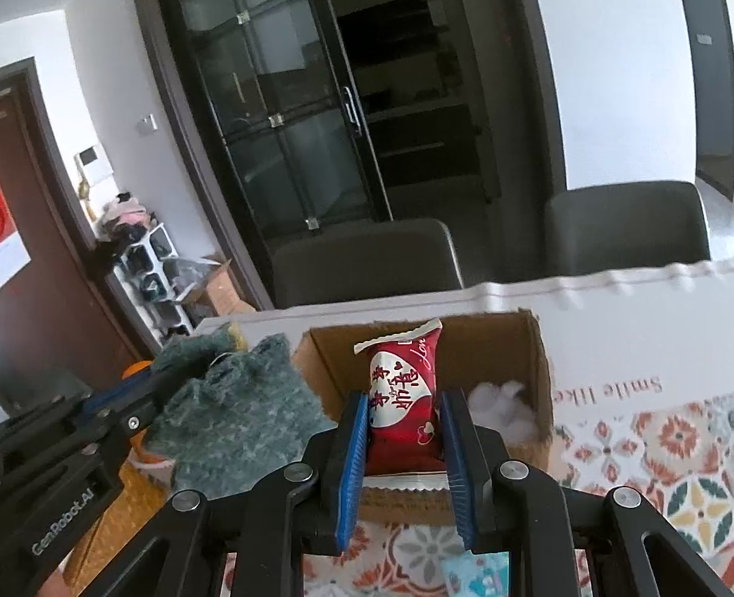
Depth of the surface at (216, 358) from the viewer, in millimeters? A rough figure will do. 158
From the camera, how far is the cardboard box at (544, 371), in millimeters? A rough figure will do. 258
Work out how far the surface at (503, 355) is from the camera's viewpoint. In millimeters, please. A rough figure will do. 350
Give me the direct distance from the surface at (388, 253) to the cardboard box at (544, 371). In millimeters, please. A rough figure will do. 448
